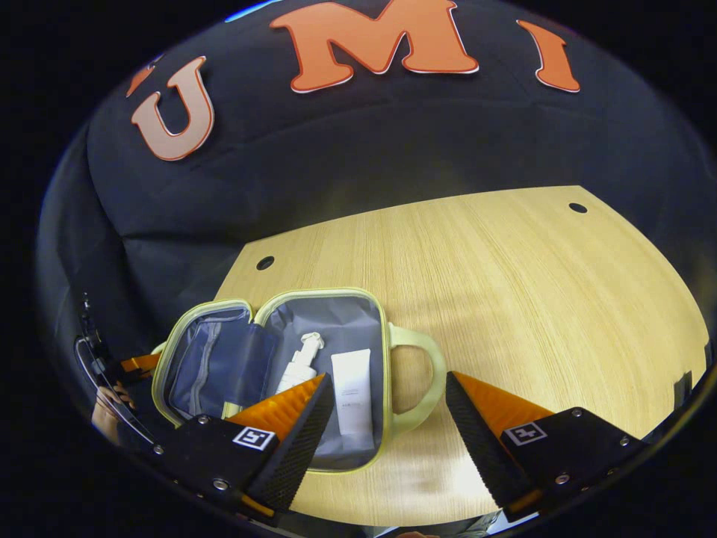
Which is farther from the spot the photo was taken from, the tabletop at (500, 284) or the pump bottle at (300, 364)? the tabletop
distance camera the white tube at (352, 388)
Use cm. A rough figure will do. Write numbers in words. twenty-six centimetres
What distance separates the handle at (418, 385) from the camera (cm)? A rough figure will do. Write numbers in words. twenty-seven centimetres
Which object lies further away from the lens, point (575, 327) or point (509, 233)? point (509, 233)
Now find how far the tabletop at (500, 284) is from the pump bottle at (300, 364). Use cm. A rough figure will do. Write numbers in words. thirty-five centimetres
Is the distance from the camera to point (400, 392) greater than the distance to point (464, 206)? no
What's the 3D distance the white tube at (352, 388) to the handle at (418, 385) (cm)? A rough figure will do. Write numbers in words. eight centimetres
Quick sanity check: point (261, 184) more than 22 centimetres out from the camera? yes
